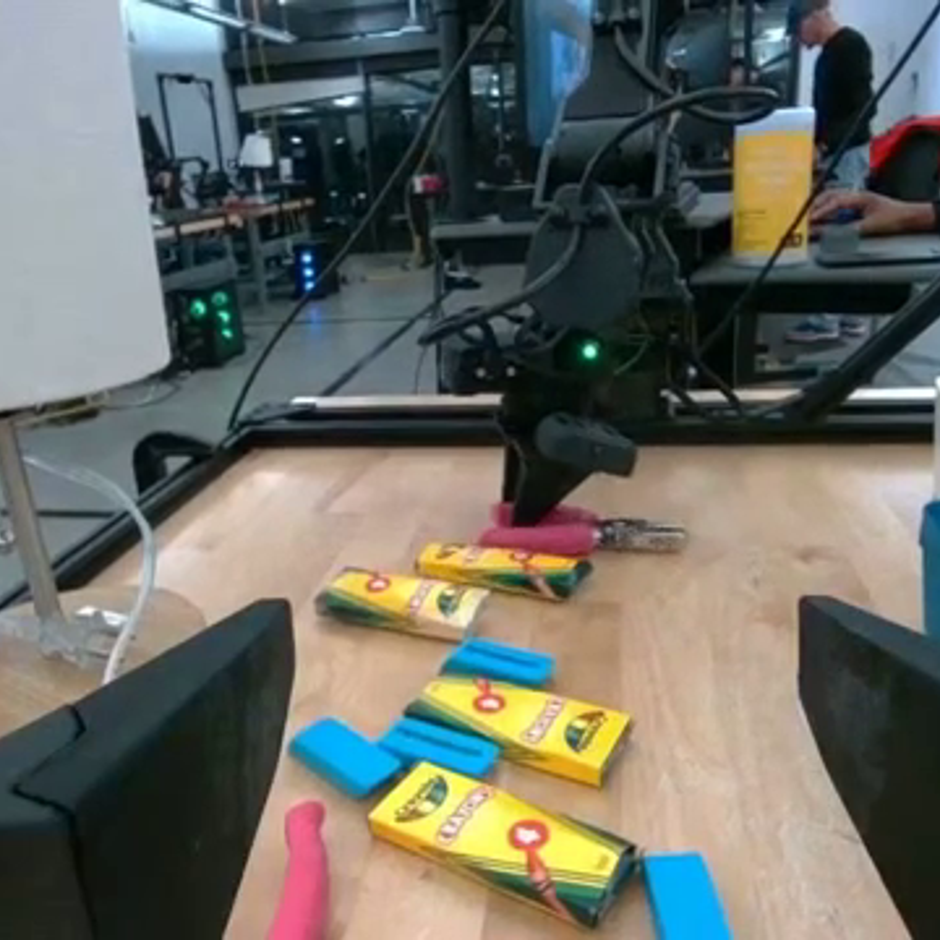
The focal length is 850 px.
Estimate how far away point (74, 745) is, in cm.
6.7
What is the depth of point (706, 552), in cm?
54.3
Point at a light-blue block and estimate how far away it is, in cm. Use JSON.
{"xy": [332, 748], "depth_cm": 36.9}
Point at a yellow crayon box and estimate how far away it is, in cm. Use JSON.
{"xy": [541, 857], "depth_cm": 29.7}
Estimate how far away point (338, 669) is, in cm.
44.7
